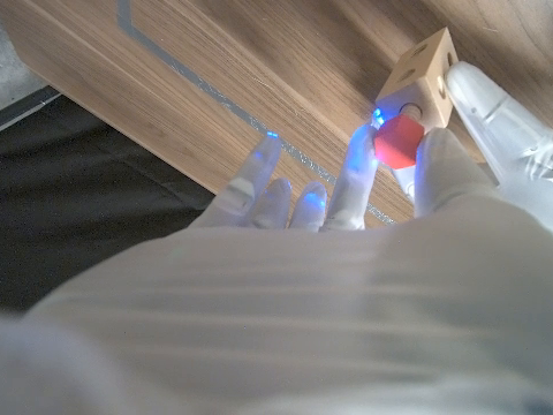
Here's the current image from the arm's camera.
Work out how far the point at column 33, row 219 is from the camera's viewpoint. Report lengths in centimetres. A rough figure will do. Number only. 50
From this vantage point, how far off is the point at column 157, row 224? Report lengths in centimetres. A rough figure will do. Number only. 56
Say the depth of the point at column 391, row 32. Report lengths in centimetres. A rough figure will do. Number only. 24
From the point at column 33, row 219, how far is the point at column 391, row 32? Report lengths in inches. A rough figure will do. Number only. 24
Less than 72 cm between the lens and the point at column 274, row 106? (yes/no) Yes.
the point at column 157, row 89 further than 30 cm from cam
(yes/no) Yes.
